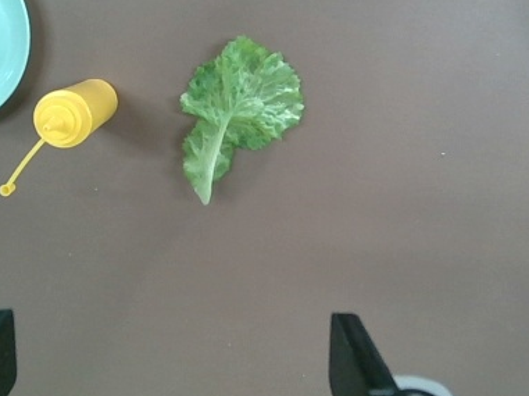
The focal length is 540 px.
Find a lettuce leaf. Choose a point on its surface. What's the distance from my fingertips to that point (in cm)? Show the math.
Where the fingertips would meet: pixel (177, 325), depth ≈ 16.4 cm
Lettuce leaf: pixel (238, 111), depth ≈ 55.6 cm
Forward = object depth - fingertip depth = 55.6 - 16.4 = 39.2 cm
Right of the fingertips ≈ 3.6 cm
Down from the fingertips ≈ -7.8 cm
Total distance = sqrt(forward^2 + right^2 + down^2) = sqrt(39.2^2 + 3.6^2 + (-7.8)^2) = 40.1 cm
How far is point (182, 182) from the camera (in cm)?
59.2
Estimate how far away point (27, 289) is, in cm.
61.6
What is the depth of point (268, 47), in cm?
56.6
